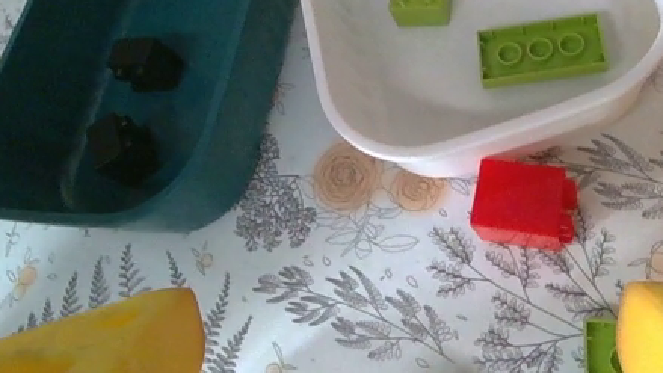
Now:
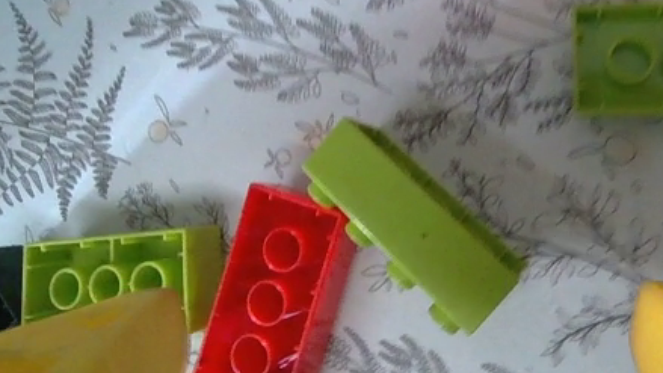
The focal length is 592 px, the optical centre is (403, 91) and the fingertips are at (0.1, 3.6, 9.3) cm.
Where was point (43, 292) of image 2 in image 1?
out of view
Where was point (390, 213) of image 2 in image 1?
out of view
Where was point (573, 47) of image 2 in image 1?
[585, 345]
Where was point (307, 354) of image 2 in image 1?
out of view
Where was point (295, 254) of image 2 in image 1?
out of view
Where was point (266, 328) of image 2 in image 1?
out of view
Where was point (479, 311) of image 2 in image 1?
out of view
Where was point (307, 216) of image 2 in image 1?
out of view
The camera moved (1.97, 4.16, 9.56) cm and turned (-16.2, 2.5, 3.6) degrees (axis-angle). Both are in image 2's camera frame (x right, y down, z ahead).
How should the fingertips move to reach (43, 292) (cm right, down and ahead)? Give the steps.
In image 1: out of view, so can't triangulate
Depth ≈ 19.5 cm
Right of the camera ≈ -12.0 cm
Down from the camera ≈ 6.7 cm
From the fingertips = (right, down, depth) - fingertips = (-12.0, 6.7, 19.5) - (0.1, 3.6, 9.3) = (-12.1, 3.1, 10.2) cm
Between the fingers? no
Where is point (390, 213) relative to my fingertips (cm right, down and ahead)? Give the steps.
In image 1: out of view, so can't triangulate
Depth ≈ 15.6 cm
Right of the camera = (x - centre x) * depth / focal length = (390 - 403) * 15.6 / 592 = -0.3 cm
Down from the camera = (y - centre y) * depth / focal length = (213 - 91) * 15.6 / 592 = 3.2 cm
From the fingertips = (right, down, depth) - fingertips = (-0.3, 3.2, 15.6) - (0.1, 3.6, 9.3) = (-0.4, -0.4, 6.3) cm
Between the fingers? no
